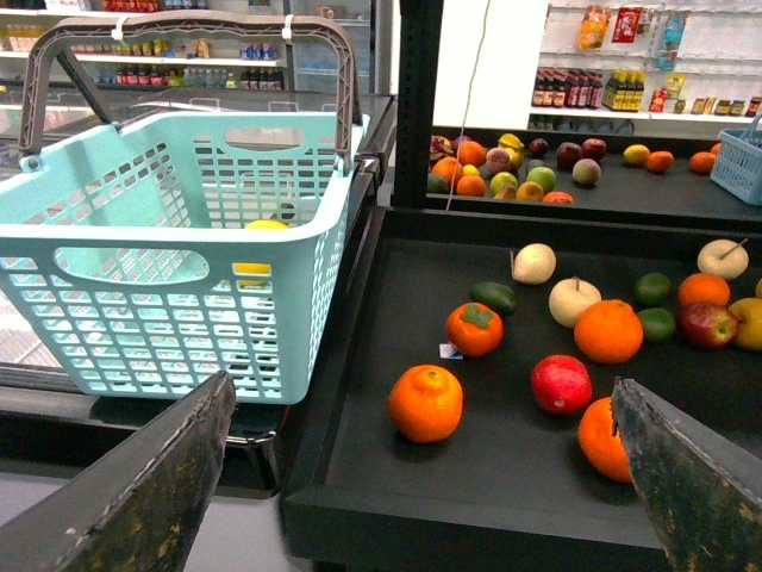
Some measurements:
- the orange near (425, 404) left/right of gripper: right
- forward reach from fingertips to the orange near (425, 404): 0.321 m
